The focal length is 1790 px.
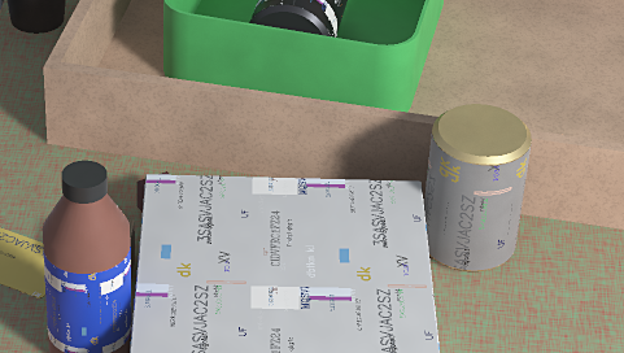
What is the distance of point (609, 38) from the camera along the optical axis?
1625 millimetres

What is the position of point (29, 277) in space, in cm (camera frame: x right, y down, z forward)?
(-20.9, 7.4, 133.2)

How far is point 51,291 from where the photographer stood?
1225 mm

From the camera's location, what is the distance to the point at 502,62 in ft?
5.20

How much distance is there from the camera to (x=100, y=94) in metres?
1.42

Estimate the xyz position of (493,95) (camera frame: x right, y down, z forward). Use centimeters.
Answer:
(15.7, -7.0, 154.3)

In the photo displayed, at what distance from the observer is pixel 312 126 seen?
140.5 centimetres

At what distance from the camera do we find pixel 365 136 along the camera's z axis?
1401 millimetres

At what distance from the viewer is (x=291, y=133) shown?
1412mm

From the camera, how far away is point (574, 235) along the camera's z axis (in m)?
1.40

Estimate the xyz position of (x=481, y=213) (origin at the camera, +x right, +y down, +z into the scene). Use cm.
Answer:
(12.6, 2.7, 132.1)

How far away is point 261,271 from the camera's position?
1265 millimetres
